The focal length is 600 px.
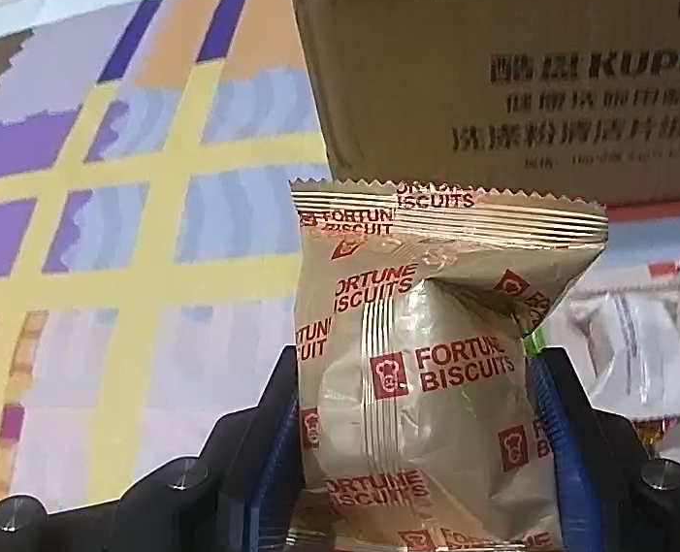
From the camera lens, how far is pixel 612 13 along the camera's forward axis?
0.578 ft

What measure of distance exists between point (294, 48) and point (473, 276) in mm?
342

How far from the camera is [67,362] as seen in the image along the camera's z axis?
27.6 cm

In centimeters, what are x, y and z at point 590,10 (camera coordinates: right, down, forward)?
(8.4, -9.1, 17.7)

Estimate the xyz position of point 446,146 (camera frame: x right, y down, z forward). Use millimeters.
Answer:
(43, -52, 235)

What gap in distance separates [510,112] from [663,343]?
0.106 metres

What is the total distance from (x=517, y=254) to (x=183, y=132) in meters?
0.307

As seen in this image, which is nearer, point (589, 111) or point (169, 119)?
point (589, 111)

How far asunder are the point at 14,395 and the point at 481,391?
0.865 ft

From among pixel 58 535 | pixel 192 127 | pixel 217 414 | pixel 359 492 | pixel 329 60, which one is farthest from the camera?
pixel 192 127

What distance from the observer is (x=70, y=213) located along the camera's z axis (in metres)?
0.337

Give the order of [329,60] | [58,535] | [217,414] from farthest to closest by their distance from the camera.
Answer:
1. [217,414]
2. [329,60]
3. [58,535]

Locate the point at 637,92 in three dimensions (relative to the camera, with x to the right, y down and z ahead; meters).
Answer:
(0.116, -0.071, 0.205)

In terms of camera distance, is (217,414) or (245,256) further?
(245,256)

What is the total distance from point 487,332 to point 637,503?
0.039 metres

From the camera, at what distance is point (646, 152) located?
0.232m

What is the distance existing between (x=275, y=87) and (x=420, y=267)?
0.302 m

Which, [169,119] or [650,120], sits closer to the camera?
[650,120]

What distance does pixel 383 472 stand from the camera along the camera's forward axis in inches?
3.64

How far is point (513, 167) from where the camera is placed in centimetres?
24.4

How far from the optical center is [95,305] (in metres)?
0.293

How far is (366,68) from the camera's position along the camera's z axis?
204 mm

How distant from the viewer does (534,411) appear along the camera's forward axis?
0.097m
